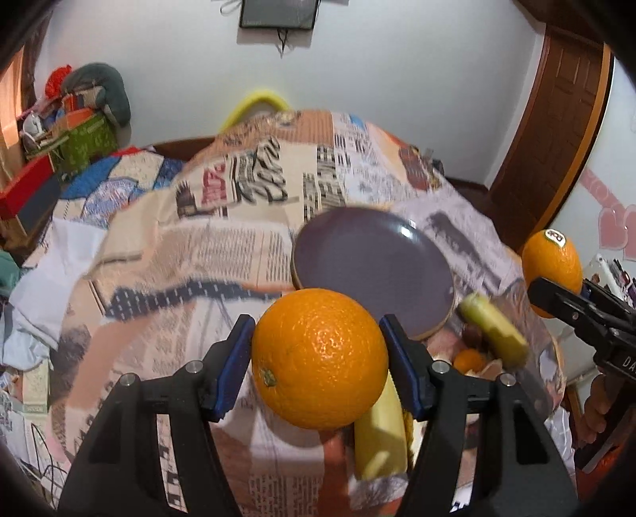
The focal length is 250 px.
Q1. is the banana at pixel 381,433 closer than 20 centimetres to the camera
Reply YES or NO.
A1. YES.

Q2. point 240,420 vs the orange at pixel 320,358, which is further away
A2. Point 240,420.

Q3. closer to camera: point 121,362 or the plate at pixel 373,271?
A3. Point 121,362.

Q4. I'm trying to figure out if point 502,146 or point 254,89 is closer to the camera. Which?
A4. Point 254,89.

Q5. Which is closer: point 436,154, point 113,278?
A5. Point 113,278.

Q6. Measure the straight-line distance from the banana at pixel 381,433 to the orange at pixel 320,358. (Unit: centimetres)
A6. 11.1 centimetres.

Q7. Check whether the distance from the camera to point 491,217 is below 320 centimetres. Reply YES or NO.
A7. YES.

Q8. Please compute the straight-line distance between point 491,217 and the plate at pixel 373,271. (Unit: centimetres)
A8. 209.9 centimetres.

